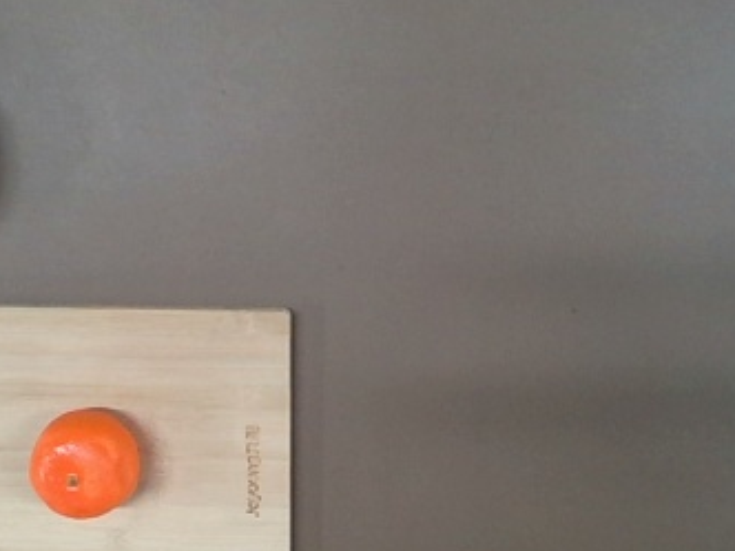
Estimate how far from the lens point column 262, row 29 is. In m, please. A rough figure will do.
0.59
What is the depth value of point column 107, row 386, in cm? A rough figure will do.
61
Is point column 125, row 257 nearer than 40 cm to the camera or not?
no
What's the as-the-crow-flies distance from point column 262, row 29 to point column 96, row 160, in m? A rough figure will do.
0.15
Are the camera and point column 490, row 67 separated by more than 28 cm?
yes
